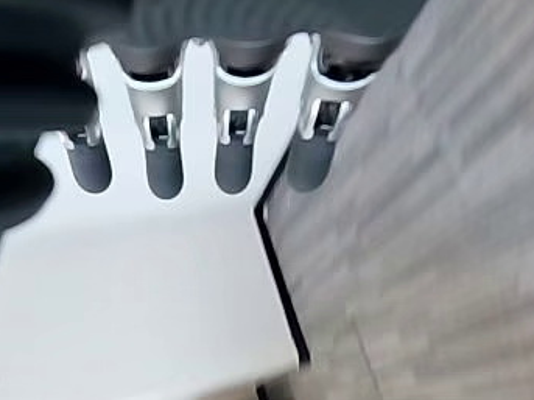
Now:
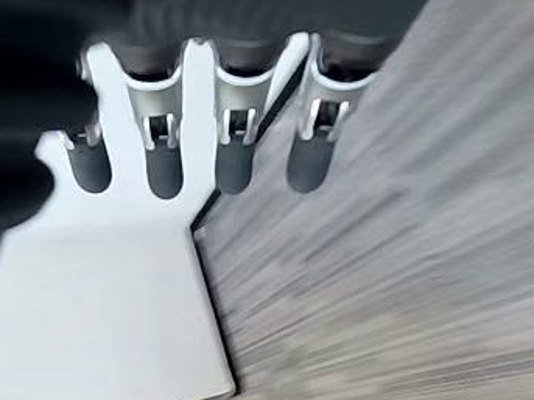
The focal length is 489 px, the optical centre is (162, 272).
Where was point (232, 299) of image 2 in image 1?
[296, 274]
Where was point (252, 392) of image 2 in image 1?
[318, 363]
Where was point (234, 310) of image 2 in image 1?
[298, 284]
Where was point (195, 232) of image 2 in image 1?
[259, 212]
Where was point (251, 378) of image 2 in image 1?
[316, 349]
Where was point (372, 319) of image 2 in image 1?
[420, 277]
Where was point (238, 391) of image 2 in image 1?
[305, 362]
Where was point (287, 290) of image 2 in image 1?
[344, 259]
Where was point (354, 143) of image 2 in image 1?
[395, 108]
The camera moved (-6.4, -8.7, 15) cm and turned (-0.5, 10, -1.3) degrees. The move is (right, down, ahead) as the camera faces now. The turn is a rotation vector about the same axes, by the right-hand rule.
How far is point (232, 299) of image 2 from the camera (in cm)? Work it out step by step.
In image 1: (296, 274)
Lens distortion: small
With the camera's turn undone = (296, 274) rotated by (0.5, -10, 1.3) degrees = (208, 272)
Shift in y = 272 − 299 = -27 px
Pixels from centre = 272 − 272 = 0 px
Depth = (focal length × move down − pixels from centre × move ahead) / shift = (489 × (-8.7) − 0 × 15) / (-27) = (-4254.3 − 0) / (-27) = -4254.3 / (-27) = 157.6 cm
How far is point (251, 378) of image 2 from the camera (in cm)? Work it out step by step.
In image 1: (316, 349)
Lens distortion: small
With the camera's turn undone = (316, 349) rotated by (0.5, -10, 1.3) degrees = (224, 344)
Shift in y = 344 − 378 = -34 px
Pixels from centre = 344 − 272 = 72 px
Depth = (focal length × move down − pixels from centre × move ahead) / shift = (489 × (-8.7) − 72 × 15) / (-34) = (-4254.3 − 1080) / (-34) = -5334.3 / (-34) = 156.9 cm
